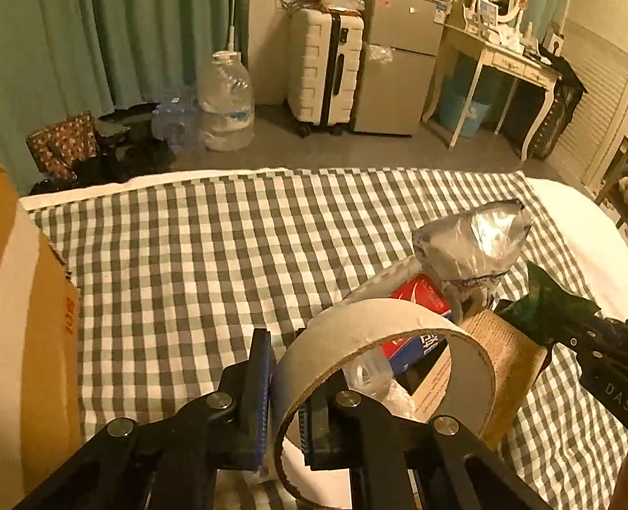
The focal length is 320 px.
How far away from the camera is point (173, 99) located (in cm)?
128.3

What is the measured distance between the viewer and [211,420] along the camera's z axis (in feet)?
0.23

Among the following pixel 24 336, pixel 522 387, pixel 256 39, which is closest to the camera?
pixel 24 336

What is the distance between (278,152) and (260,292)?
1.29m

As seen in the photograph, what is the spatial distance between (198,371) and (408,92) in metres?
1.65

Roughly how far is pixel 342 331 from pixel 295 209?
227 millimetres

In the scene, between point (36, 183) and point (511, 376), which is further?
point (36, 183)

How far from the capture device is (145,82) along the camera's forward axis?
150.4cm

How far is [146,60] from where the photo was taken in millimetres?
1396

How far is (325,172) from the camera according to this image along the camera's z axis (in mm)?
343

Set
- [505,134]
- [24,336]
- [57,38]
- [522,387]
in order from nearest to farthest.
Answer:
1. [24,336]
2. [522,387]
3. [57,38]
4. [505,134]

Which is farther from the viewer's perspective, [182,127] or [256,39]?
[256,39]

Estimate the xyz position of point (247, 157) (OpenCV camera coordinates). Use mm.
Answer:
(-294, -439, 1378)

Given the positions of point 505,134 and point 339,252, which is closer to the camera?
point 339,252

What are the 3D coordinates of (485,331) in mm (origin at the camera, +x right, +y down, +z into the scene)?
(119, 51, 193)

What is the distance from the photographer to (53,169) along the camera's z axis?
3.399 ft

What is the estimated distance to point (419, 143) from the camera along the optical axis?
1690 mm

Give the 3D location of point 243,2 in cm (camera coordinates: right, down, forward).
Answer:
(-32.3, -132.3, 126.6)

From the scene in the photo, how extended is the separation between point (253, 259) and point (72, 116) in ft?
5.55

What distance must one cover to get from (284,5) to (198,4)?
458mm

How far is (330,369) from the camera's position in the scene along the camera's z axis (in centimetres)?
8.3

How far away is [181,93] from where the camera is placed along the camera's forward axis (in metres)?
1.33

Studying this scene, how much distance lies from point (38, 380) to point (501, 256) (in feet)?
0.93
